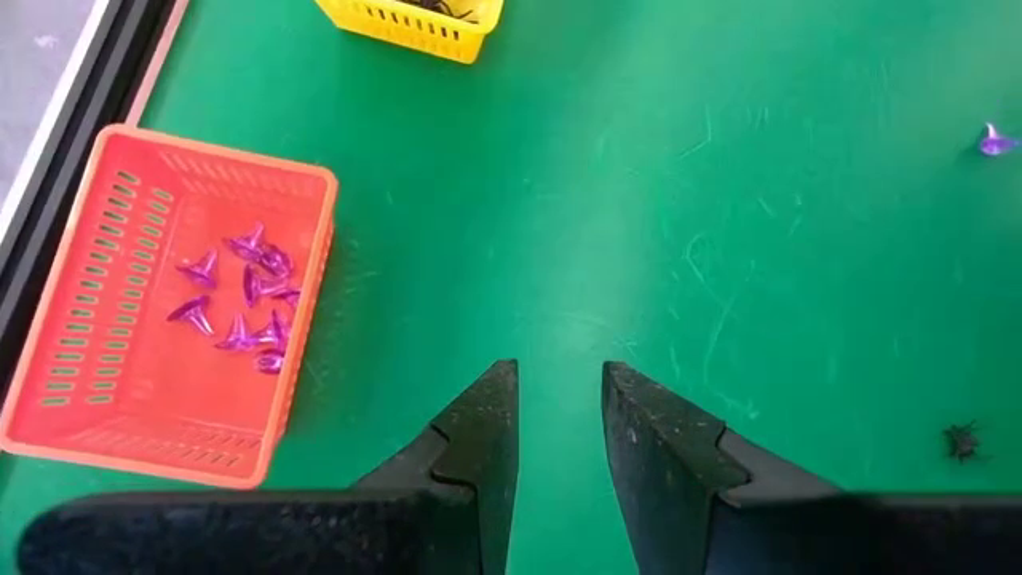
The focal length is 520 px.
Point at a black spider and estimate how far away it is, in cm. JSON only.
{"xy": [962, 440], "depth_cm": 32.8}
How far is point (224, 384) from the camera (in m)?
0.28
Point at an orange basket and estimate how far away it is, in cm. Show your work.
Position in the image: (95, 368)
Opposite edges: (130, 470), (212, 145)
Apparent size = √((212 - 130)² + (470 - 145)²) = 335 px
Physical size ≈ 15.1 cm
Distance = focal length · physical size / apparent size = 520 · 15.1 / 335 = 23.4 cm
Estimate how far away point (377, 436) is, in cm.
29.1
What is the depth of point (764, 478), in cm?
6.0
